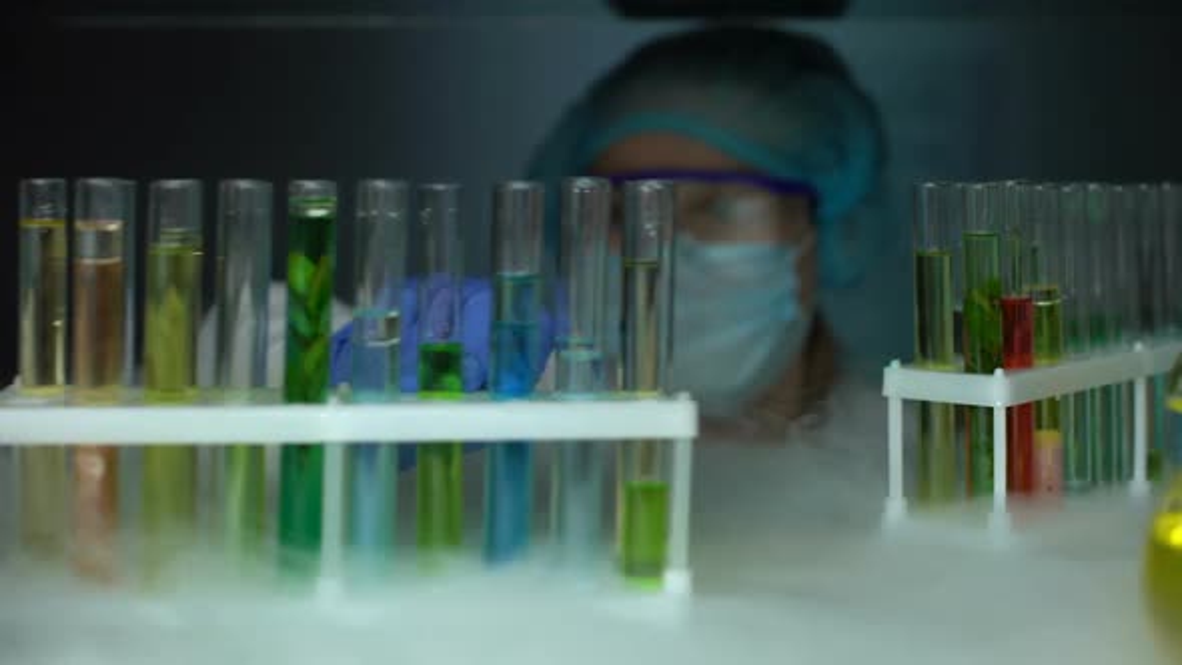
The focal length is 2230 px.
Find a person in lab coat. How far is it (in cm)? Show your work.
Location: (734, 215)
Edge pixels: (706, 423), (754, 31)
Apparent size = √((754 − 706)² + (423 − 31)²) = 395 px
Physical size ≈ 29.2 cm
Depth = focal length × physical size / apparent size = 2230 × 29.2 / 395 = 164.9 cm
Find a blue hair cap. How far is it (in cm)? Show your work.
Location: (742, 121)
Edge pixels: (594, 85), (882, 157)
Apparent size = √((882 − 594)² + (157 − 85)²) = 297 px
Physical size ≈ 22.4 cm
Depth = focal length × physical size / apparent size = 2230 × 22.4 / 297 = 168.2 cm
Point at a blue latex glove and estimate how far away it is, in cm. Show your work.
Location: (467, 337)
Edge pixels: (331, 375), (549, 317)
Apparent size = √((549 − 331)² + (375 − 317)²) = 226 px
Physical size ≈ 10.6 cm
Depth = focal length × physical size / apparent size = 2230 × 10.6 / 226 = 104.6 cm
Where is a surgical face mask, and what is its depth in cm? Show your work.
Location: (734, 321)
Edge pixels: (718, 415), (748, 243)
Apparent size = √((748 − 718)² + (415 − 243)²) = 175 px
Physical size ≈ 12.4 cm
Depth = focal length × physical size / apparent size = 2230 × 12.4 / 175 = 158.0 cm
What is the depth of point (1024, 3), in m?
1.94
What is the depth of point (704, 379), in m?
1.58
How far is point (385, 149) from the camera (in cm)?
191.1
